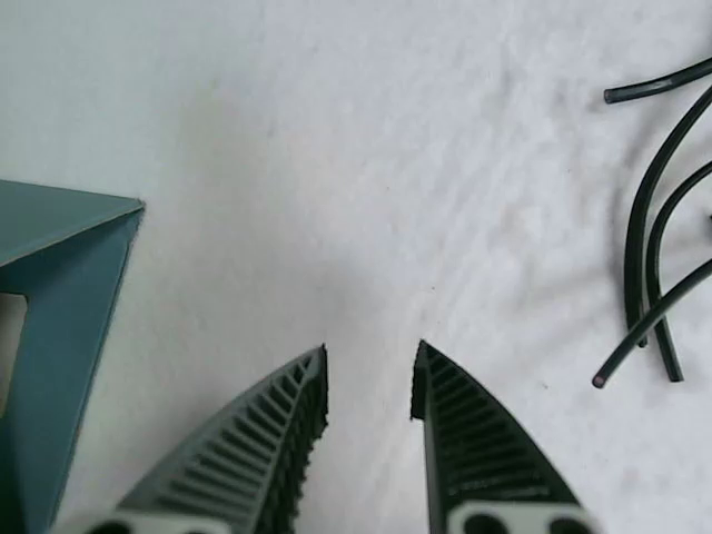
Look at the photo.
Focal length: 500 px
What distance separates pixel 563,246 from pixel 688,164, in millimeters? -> 50 mm.
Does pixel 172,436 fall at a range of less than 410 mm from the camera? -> Yes.
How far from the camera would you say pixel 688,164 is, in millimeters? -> 171 mm.
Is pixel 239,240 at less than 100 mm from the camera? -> No.
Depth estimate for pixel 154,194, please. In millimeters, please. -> 212 mm.
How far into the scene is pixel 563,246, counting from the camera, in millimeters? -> 174 mm.
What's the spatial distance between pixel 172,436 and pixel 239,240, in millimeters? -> 78 mm.
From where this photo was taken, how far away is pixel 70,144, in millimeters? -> 226 mm.
